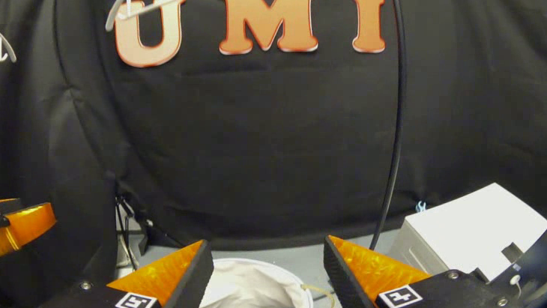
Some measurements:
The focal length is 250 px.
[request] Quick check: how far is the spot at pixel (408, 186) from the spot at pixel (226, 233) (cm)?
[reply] 104.2
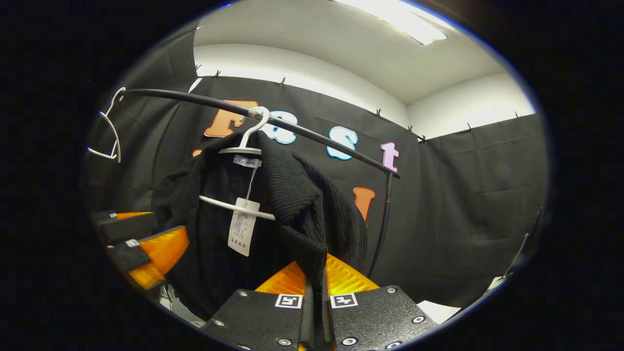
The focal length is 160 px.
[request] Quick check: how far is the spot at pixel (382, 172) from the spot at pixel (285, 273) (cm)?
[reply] 100.5
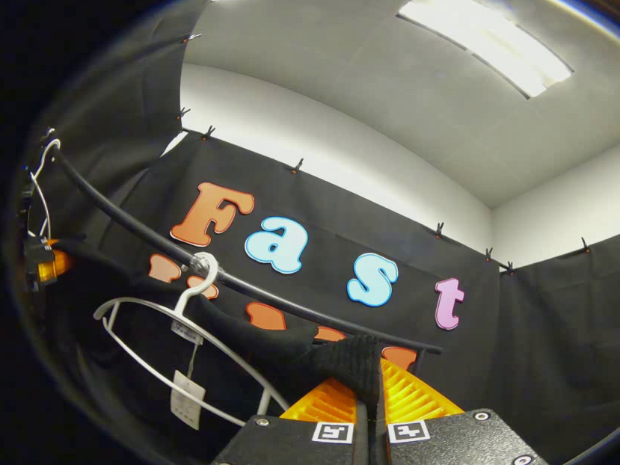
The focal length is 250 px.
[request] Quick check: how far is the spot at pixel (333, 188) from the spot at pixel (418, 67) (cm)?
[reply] 149.6
